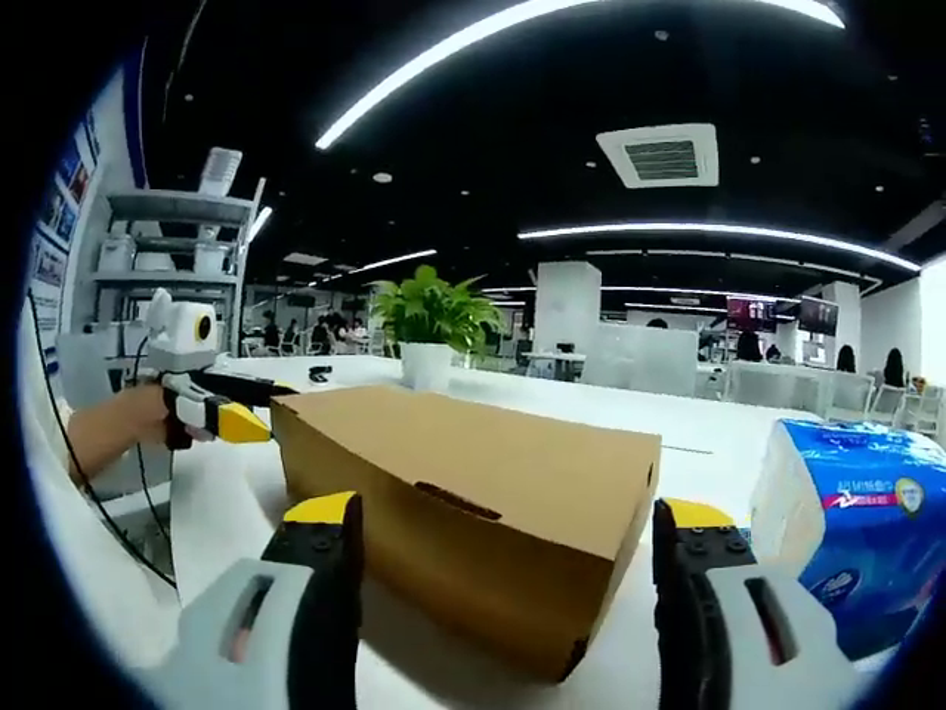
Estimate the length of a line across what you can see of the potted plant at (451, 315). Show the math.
True span ≈ 27.8 cm
Edge pixels: (395, 342), (486, 299)
Apparent span = √((486 - 395)² + (342 - 299)²) = 101 px
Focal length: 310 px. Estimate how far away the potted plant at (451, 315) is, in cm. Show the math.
Distance from the camera = focal length × true span / apparent span = 310 × 27.8 / 101 = 85.3 cm
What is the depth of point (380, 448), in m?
0.148
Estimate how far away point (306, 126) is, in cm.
179.0
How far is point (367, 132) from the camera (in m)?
2.063
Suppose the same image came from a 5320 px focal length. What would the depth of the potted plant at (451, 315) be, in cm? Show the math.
Distance from the camera = focal length × true span / apparent span = 5320 × 27.8 / 101 = 1464.3 cm
